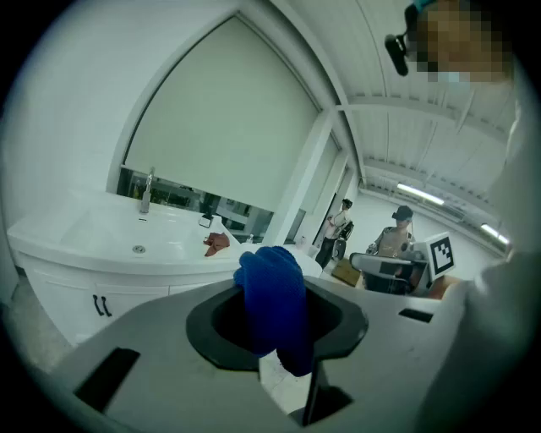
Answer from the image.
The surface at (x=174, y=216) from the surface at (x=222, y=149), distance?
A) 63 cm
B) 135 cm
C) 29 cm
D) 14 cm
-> A)
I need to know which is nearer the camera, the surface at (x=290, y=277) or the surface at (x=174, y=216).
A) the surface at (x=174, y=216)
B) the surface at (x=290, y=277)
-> B)
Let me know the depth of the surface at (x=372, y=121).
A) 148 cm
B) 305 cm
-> A)
